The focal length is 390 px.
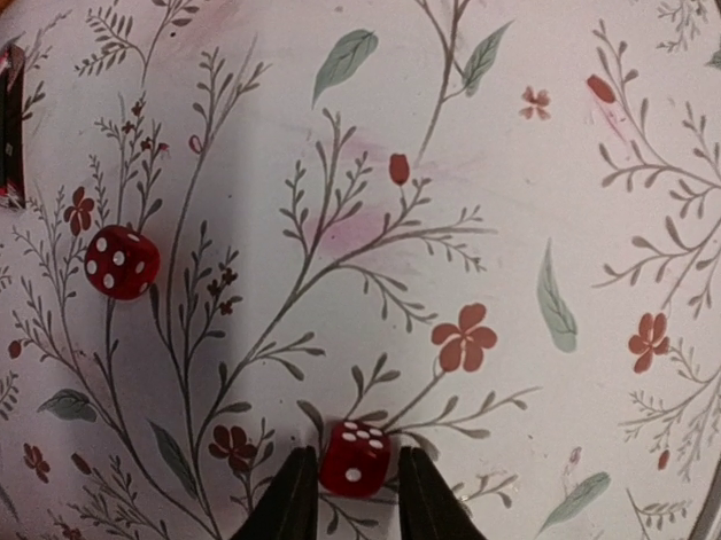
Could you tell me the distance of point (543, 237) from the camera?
0.10m

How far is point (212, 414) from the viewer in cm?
10.3

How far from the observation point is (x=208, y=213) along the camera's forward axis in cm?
10.1

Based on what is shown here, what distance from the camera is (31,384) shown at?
10.5 centimetres

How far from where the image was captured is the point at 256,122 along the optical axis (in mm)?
100

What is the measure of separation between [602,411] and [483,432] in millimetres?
40

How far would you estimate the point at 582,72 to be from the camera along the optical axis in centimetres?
9.6

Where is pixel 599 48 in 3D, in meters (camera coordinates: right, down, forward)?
(0.077, -0.071, 0.096)

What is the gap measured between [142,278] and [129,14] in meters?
0.09

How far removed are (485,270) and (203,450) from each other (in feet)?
0.32

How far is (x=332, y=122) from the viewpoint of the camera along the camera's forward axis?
0.10m

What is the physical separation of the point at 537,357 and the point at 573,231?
0.120ft

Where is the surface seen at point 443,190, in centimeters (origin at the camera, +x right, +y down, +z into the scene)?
(2.2, -2.1, 9.9)

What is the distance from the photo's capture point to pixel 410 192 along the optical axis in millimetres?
99

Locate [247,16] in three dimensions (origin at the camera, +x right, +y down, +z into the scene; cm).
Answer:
(-3.4, -7.7, 9.8)

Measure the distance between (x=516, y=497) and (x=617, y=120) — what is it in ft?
0.40

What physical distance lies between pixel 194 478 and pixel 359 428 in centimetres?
5.8

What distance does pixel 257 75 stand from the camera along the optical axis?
9.9 centimetres
